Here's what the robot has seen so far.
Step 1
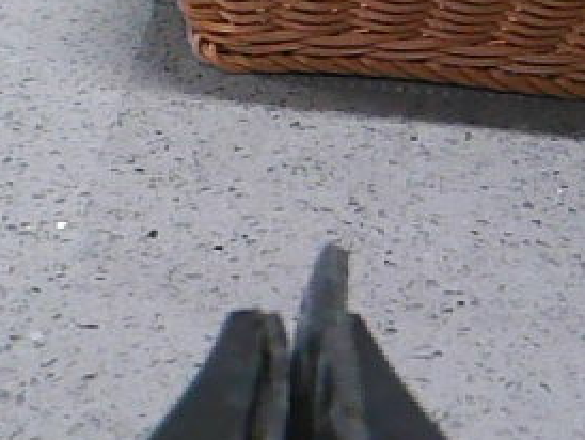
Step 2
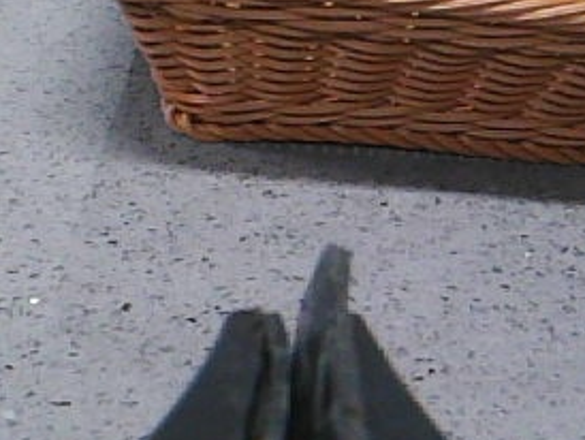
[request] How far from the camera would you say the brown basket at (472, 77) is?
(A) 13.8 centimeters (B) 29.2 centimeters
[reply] (B) 29.2 centimeters
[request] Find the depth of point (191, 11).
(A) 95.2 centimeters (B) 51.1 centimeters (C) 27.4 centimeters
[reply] (C) 27.4 centimeters
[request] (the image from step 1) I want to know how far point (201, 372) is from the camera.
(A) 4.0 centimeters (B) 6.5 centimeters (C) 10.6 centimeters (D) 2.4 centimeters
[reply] (C) 10.6 centimeters
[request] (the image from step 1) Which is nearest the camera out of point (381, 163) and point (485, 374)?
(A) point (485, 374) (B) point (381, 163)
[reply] (A) point (485, 374)
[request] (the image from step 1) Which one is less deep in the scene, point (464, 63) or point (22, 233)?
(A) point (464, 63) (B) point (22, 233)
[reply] (B) point (22, 233)
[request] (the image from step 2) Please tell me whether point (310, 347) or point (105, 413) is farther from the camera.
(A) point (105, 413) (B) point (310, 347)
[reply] (A) point (105, 413)
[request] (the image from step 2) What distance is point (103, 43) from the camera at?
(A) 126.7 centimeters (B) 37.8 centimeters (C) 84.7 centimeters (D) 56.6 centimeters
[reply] (B) 37.8 centimeters
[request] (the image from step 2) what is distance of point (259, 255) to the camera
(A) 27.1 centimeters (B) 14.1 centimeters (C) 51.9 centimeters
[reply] (A) 27.1 centimeters
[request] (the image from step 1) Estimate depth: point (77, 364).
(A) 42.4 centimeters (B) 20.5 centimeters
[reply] (B) 20.5 centimeters
